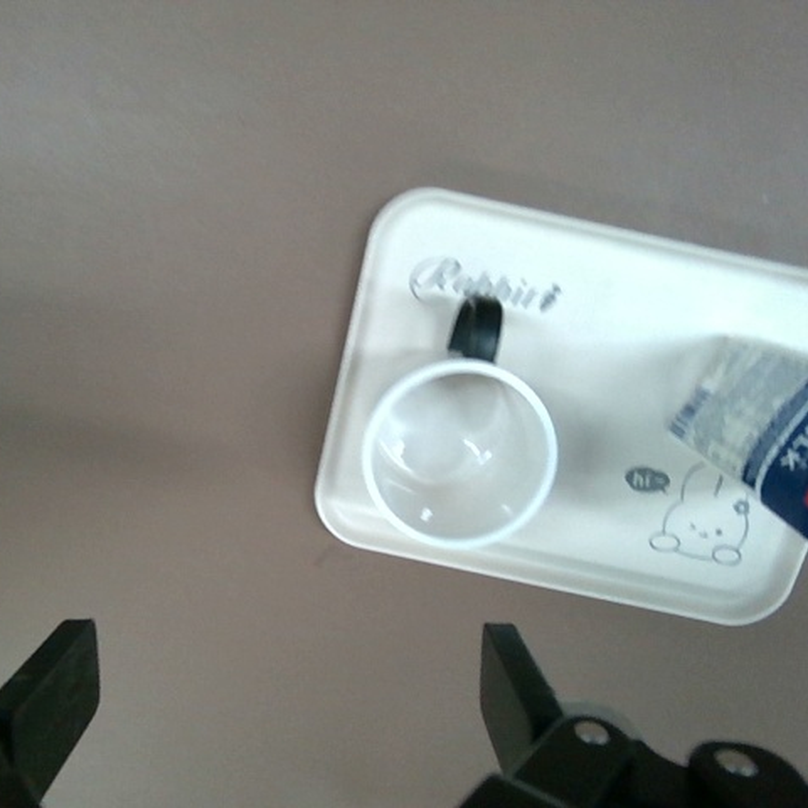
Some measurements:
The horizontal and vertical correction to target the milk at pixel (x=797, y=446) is 214 mm to the right and 36 mm up.
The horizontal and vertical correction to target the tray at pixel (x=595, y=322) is 168 mm to the right and 95 mm up.
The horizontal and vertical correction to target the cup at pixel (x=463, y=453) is 93 mm to the right and 14 mm up.
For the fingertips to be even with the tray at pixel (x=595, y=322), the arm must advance 233 mm.
